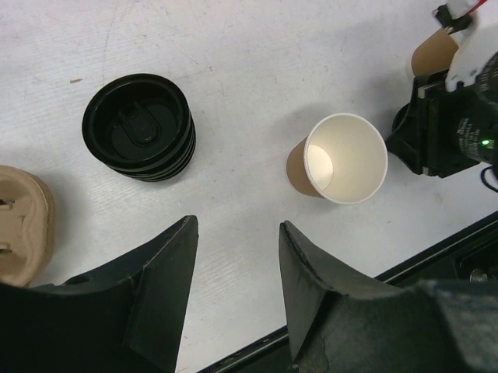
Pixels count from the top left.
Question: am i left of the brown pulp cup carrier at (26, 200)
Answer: no

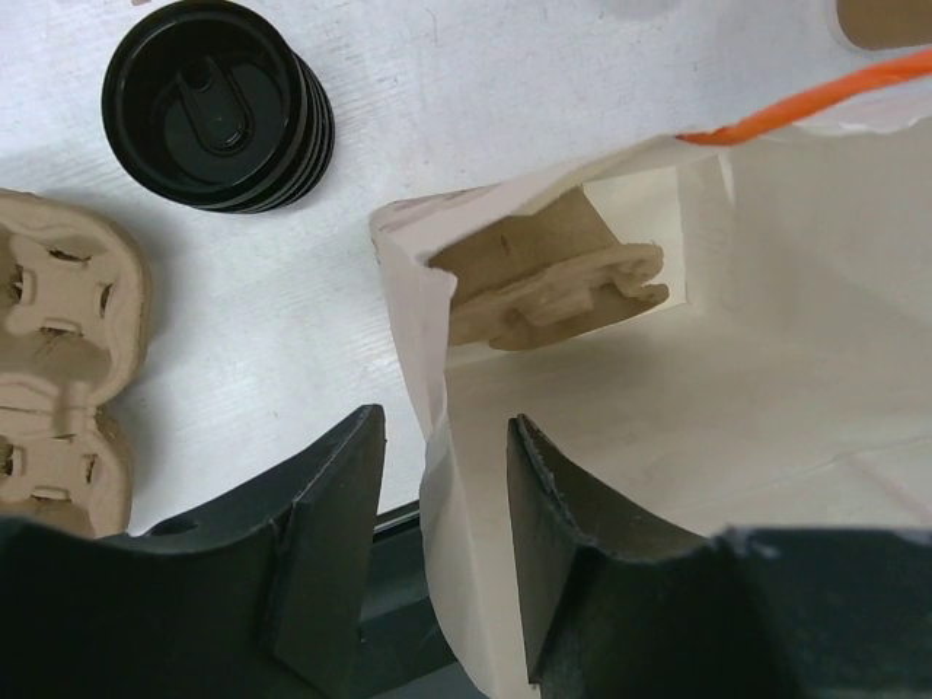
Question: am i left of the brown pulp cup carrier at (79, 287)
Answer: no

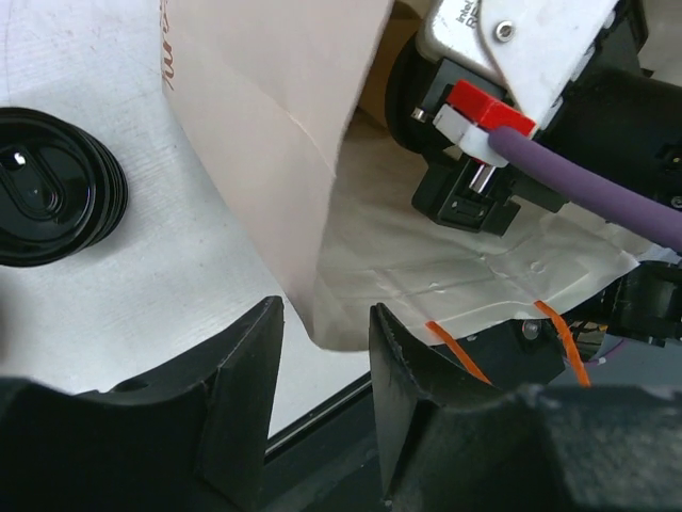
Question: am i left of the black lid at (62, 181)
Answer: no

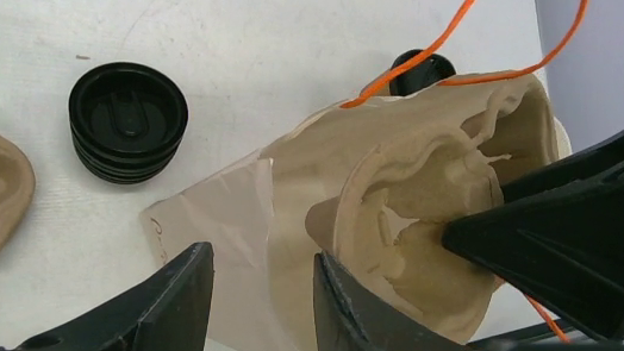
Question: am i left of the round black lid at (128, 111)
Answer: no

